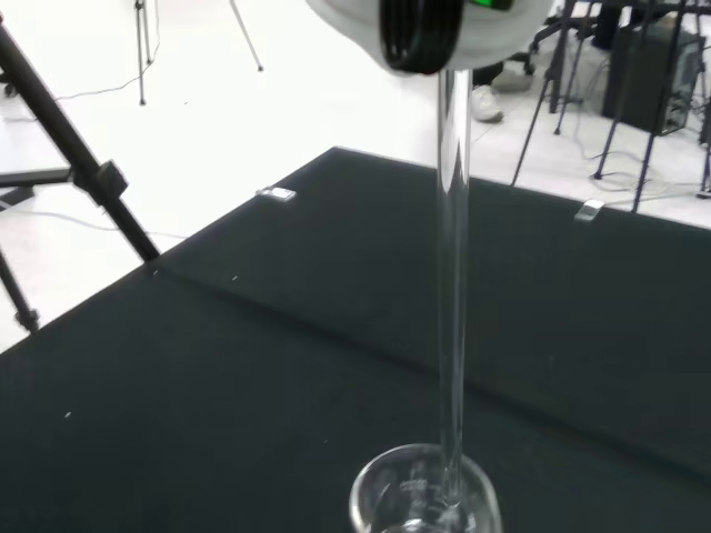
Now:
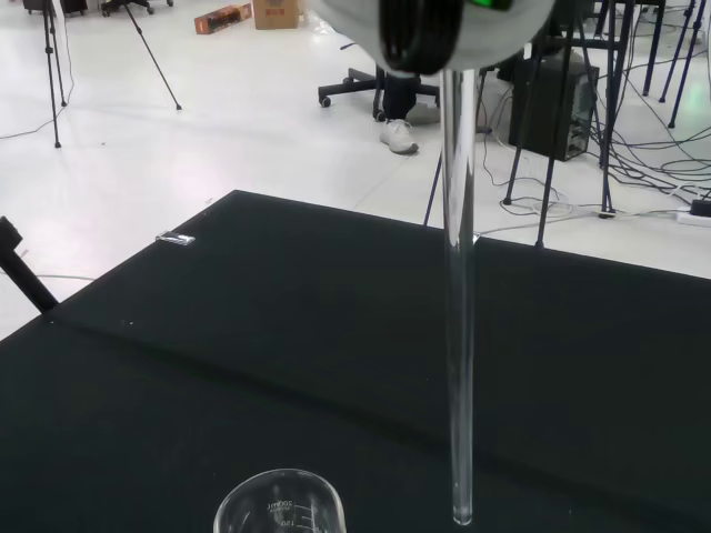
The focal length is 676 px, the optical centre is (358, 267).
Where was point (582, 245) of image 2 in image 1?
hidden
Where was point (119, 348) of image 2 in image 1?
[223, 301]
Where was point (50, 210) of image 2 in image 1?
[135, 165]
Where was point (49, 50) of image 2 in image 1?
[138, 6]
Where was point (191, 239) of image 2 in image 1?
[291, 194]
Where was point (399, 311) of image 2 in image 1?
[514, 282]
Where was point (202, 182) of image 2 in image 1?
[282, 144]
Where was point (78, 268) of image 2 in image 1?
[166, 224]
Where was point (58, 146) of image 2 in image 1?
[143, 103]
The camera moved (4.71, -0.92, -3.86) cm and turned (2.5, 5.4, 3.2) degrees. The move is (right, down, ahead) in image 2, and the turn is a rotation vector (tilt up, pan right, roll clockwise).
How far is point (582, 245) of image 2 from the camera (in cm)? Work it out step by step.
Match in image 1: hidden, so can't triangulate
Depth by eye ~ 234.3 cm
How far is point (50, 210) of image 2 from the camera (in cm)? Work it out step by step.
Match in image 1: (135, 165)
Lens distortion: small
Without the rotation = (135, 165) rotated by (-2.5, -5.4, -3.2) degrees = (59, 207)
Disparity in x = 59 - 50 = 9 px, too small to triangulate
Depth by eye ~ 265.7 cm
